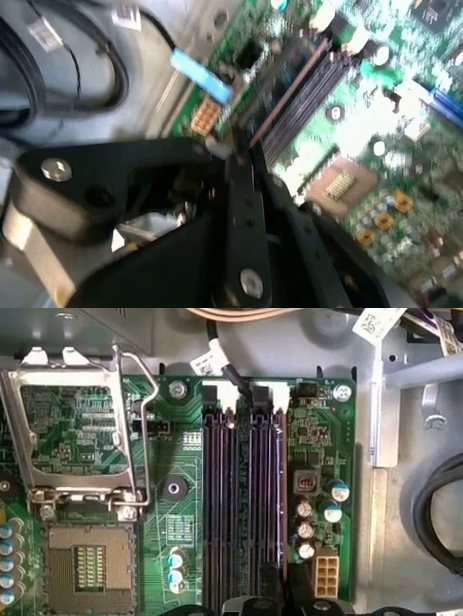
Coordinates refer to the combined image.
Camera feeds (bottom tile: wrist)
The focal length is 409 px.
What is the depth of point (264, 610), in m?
0.113
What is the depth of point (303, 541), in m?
0.177
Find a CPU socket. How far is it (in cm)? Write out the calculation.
Location: (91, 570)
Edges: (44, 570), (135, 569)
Apparent size = √((135 - 44)² + (570 - 569)²) = 91 px
Real size ≈ 4.0 cm
Depth = focal length · real size / apparent size = 409 · 4.0 / 91 = 18.0 cm
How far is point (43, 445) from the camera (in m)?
0.176
